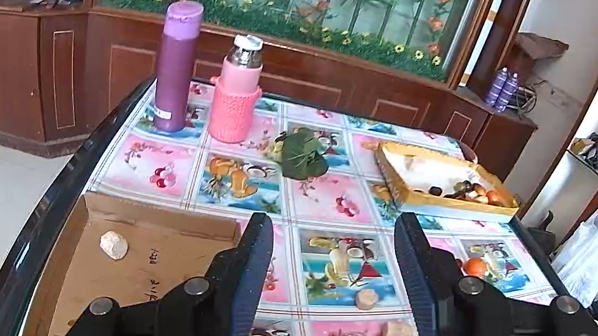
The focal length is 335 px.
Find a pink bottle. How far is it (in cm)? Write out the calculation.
Position in the image: (235, 98)
Edges: (214, 85), (261, 92)
Span in pixels = sqrt((261 - 214)**2 + (92 - 85)**2) = 48 px
Physical span ~ 8.4 cm
Depth = focal length * physical span / span in pixels = 335 * 8.4 / 48 = 58.6 cm
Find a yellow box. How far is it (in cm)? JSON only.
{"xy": [445, 175], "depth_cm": 74.6}
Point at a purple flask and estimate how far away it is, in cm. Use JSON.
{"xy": [176, 66], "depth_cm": 50.5}
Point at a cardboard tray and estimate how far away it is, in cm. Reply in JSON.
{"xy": [145, 256], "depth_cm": 32.2}
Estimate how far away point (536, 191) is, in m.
1.42
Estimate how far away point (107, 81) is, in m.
1.27
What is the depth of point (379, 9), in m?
1.51
